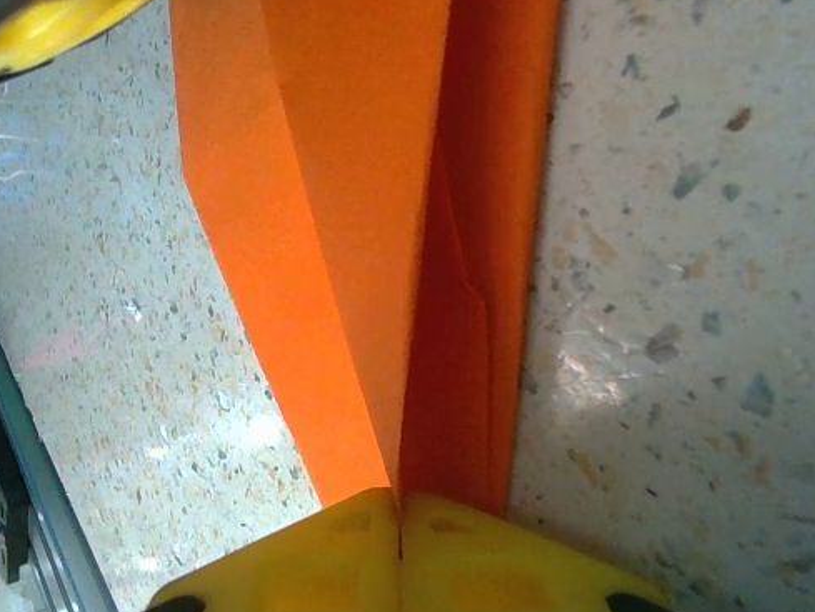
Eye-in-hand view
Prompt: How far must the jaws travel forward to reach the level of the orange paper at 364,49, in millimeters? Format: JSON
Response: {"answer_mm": 29}

